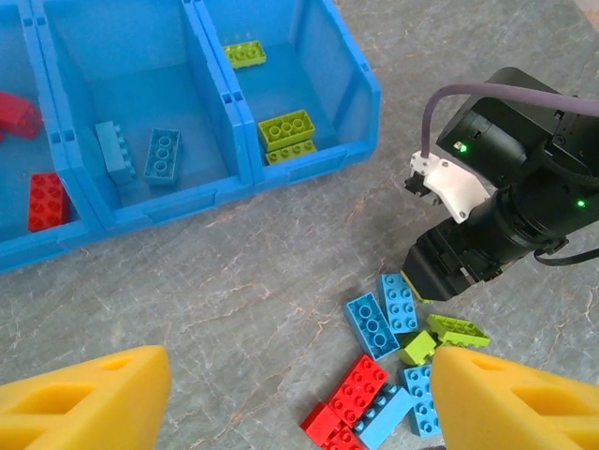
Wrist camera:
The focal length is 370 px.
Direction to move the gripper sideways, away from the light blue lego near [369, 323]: left.
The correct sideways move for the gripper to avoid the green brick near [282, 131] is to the right.
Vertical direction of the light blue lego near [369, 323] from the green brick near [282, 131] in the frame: down
